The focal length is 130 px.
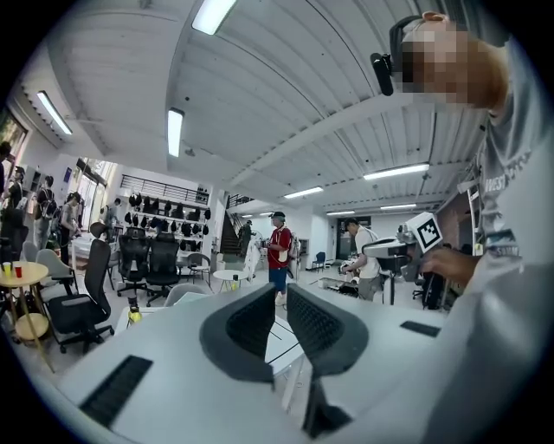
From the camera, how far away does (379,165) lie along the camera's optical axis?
7.434ft

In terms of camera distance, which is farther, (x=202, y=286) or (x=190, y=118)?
(x=202, y=286)

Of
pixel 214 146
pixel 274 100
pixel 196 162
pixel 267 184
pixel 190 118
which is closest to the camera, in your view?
pixel 274 100

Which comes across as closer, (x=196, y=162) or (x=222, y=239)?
(x=196, y=162)

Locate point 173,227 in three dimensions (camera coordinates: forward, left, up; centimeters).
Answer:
(251.4, 240.6, -14.9)

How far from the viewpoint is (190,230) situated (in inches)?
112.16

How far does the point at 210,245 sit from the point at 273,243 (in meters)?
2.353

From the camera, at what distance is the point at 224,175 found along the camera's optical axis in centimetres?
354.1

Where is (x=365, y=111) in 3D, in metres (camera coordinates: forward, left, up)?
(1.106, -1.029, 1.303)

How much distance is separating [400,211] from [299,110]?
577.2 centimetres

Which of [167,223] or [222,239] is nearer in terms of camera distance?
[167,223]

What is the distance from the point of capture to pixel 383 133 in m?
1.457

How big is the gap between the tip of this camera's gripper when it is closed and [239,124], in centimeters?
231.9

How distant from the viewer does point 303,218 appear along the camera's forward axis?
5.344m

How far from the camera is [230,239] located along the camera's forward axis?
582.0cm

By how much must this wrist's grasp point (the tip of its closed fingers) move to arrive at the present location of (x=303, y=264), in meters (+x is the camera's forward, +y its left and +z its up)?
(5.043, -0.990, -1.741)

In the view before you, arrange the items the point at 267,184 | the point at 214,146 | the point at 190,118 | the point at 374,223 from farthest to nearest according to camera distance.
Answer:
the point at 374,223 → the point at 267,184 → the point at 214,146 → the point at 190,118

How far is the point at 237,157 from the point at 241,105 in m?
1.353

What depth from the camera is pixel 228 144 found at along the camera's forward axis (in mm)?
2197

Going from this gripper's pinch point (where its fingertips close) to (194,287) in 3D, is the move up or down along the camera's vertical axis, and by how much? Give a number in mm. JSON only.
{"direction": "down", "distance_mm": 496}

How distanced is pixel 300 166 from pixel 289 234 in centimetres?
168.0

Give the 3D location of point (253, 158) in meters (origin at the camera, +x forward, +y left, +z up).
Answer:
(2.651, 0.560, 1.365)

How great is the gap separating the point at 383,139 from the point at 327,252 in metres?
4.671

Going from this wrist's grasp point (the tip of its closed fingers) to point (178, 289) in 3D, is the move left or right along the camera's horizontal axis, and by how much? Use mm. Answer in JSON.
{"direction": "left", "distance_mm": 801}

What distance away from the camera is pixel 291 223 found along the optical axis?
5.703m

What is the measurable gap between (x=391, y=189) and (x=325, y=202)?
2.571m

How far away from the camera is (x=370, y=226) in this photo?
5.046m
